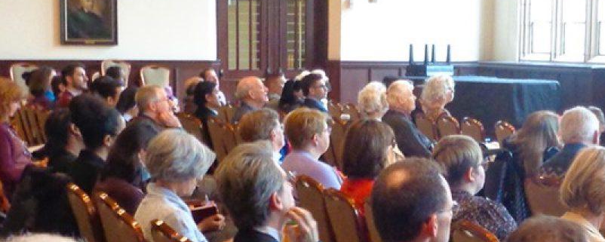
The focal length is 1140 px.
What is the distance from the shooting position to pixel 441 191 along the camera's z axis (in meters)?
2.89

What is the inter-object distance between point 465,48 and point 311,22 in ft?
7.28

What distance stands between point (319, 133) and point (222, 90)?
10099 mm

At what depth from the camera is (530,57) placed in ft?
50.8

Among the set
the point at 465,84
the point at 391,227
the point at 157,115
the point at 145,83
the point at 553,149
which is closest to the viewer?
the point at 391,227

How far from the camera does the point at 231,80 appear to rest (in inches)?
613

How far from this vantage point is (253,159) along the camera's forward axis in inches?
135

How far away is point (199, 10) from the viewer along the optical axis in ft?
49.1

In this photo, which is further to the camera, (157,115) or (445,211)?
(157,115)

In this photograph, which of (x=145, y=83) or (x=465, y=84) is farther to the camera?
(x=145, y=83)

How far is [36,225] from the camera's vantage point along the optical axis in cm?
494

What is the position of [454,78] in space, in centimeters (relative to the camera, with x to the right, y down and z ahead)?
(164, -46, 1224)

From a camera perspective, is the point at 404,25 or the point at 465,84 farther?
the point at 404,25

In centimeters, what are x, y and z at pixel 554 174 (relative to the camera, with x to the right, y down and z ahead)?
(117, 25, 525)

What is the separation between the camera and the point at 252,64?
51.2 feet

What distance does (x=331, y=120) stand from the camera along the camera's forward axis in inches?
329

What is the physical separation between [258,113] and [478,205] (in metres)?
2.15

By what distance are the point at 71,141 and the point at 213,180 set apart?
0.89 metres

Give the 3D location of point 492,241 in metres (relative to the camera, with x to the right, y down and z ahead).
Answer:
(0.60, 0.38, 3.53)

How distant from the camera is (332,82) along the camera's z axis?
51.1 ft

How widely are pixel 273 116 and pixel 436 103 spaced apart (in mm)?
2744

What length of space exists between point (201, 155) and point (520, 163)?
2134mm

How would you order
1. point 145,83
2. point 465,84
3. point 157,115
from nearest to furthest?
point 157,115 → point 465,84 → point 145,83
